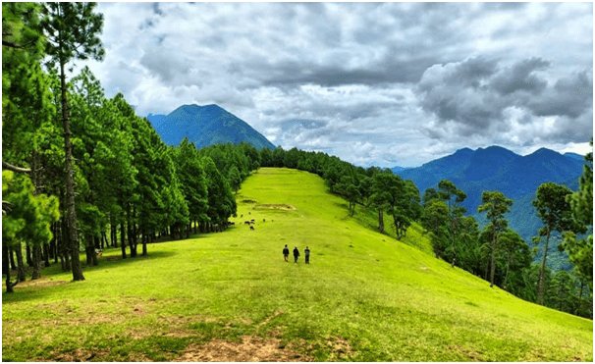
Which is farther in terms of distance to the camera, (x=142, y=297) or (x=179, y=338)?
(x=142, y=297)

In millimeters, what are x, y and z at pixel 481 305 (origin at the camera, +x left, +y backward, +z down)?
(-18314, -40219, 12307)

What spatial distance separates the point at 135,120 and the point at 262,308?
39.5 m

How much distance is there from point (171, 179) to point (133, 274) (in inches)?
898

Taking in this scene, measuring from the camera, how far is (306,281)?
38.9 m

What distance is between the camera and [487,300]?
47531mm

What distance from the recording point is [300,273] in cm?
4359

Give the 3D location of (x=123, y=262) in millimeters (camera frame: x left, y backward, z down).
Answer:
(21069, -48875, 9733)

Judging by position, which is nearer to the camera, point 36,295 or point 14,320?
point 14,320

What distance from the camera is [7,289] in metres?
30.5

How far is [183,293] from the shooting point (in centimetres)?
3028

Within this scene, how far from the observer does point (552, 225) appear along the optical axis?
63688 mm

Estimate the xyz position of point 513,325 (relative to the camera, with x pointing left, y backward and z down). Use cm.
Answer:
(-1645, -3072, 1089)

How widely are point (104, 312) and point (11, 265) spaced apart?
43.2m

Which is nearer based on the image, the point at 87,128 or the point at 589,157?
the point at 589,157

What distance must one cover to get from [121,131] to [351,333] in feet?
123

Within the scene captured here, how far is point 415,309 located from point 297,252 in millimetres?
23458

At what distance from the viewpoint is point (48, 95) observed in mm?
19844

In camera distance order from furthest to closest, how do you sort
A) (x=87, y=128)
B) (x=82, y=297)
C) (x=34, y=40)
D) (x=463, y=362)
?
1. (x=87, y=128)
2. (x=82, y=297)
3. (x=463, y=362)
4. (x=34, y=40)

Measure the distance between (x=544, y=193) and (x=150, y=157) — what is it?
58.8m

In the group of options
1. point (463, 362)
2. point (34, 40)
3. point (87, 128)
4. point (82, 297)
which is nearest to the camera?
point (34, 40)

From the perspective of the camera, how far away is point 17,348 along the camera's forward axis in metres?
17.6

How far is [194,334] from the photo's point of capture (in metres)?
21.0
